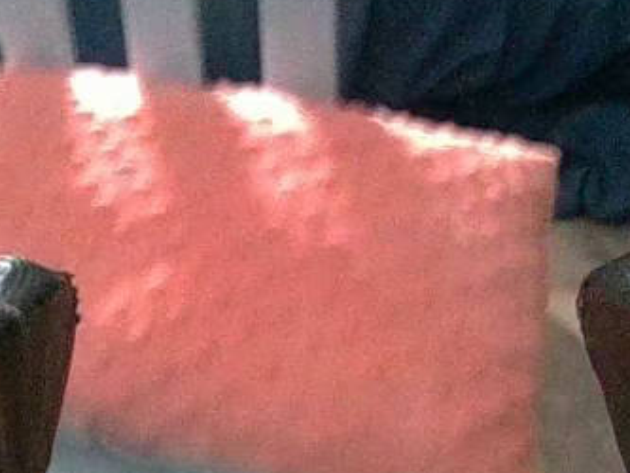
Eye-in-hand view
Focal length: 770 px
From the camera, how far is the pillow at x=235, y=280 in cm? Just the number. 33.6
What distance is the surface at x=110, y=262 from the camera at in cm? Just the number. 34.5
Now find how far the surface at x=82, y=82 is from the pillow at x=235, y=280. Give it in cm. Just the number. 19.1
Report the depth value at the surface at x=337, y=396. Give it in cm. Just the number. 30.9
